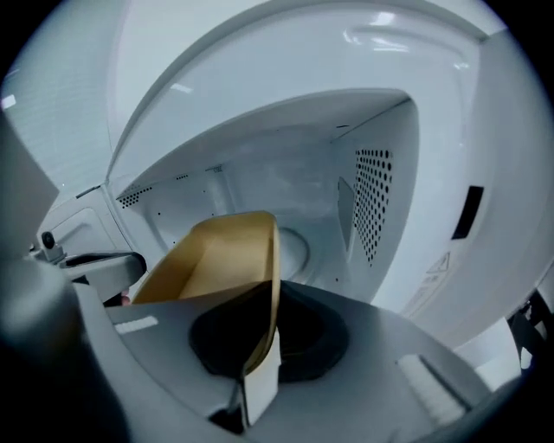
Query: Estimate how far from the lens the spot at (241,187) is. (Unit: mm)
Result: 334
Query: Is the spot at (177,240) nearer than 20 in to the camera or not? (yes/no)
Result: yes
